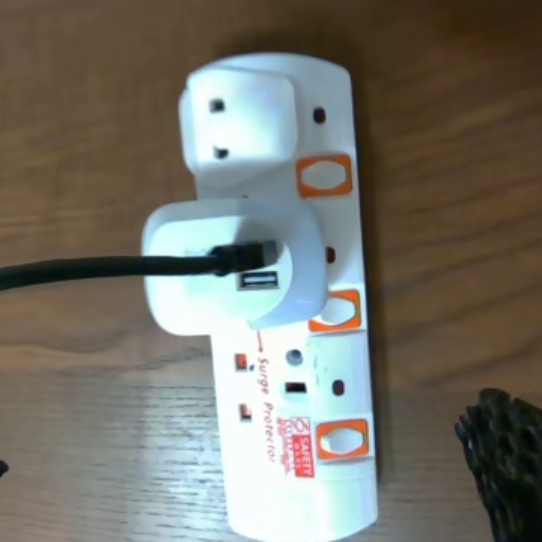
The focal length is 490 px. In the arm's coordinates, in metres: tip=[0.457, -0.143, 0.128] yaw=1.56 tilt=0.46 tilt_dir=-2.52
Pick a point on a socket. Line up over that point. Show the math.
Socket: pixel (292, 301)
Where the gripper would land: (281, 338)
Error right in the picture ≈ 0.008 m
Error up in the picture ≈ 0.019 m
Picture right, in the arm's axes = (cos(yaw), sin(yaw)) = (cos(1.56), sin(1.56)) = (0.011, 1.000)
Picture up, in the arm's axes = (-sin(yaw), cos(yaw)) = (-1.000, 0.011)
Move = error right × picture right + error up × picture up = 0.008 × (0.011, 1.000) + 0.019 × (-1.000, 0.011) = (-0.019, 0.008) m
New position = tip + move = (0.457, -0.143) + (-0.019, 0.008) = (0.438, -0.135) m
Distance to move = √((-0.019)² + 0.008²) = 0.021 m
Already lined up (within 0.02 m)? 0.021 ≥ 0.02, so no
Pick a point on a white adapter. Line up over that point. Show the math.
White adapter: pixel (197, 304)
Where the gripper would land: (281, 338)
Error right in the picture ≈ -0.025 m
Error up in the picture ≈ 0.017 m
Picture right, in the arm's axes = (cos(yaw), sin(yaw)) = (cos(1.56), sin(1.56)) = (0.011, 1.000)
Picture up, in the arm's axes = (-sin(yaw), cos(yaw)) = (-1.000, 0.011)
Move = error right × picture right + error up × picture up = -0.025 × (0.011, 1.000) + 0.017 × (-1.000, 0.011) = (-0.017, -0.025) m
New position = tip + move = (0.457, -0.143) + (-0.017, -0.025) = (0.440, -0.168) m
Distance to move = √((-0.017)² + (-0.025)²) = 0.030 m
Already lined up (within 0.02 m)? 0.030 ≥ 0.02, so no
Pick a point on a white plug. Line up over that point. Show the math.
White plug: pixel (240, 112)
Where the gripper would land: (281, 338)
Error right in the picture ≈ -0.017 m
Error up in the picture ≈ 0.090 m
Picture right, in the arm's axes = (cos(yaw), sin(yaw)) = (cos(1.56), sin(1.56)) = (0.011, 1.000)
Picture up, in the arm's axes = (-sin(yaw), cos(yaw)) = (-1.000, 0.011)
Move = error right × picture right + error up × picture up = -0.017 × (0.011, 1.000) + 0.090 × (-1.000, 0.011) = (-0.090, -0.016) m
New position = tip + move = (0.457, -0.143) + (-0.090, -0.016) = (0.367, -0.159) m
Distance to move = √((-0.090)² + (-0.016)²) = 0.091 m
Already lined up (within 0.02 m)? 0.091 ≥ 0.02, so no
